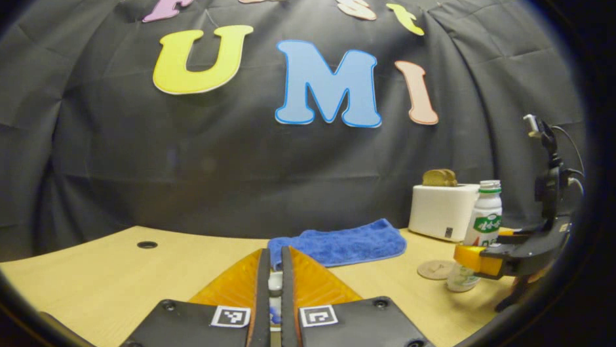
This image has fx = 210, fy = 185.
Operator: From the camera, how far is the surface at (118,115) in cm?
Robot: 43.9
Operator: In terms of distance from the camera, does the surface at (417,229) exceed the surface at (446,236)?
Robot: yes
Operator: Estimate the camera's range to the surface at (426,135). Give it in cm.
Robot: 71.5
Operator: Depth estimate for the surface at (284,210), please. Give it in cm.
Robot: 61.3
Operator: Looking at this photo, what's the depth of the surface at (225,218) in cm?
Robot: 57.9
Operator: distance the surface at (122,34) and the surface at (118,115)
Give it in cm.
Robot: 46.5
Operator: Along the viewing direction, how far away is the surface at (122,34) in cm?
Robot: 40.4
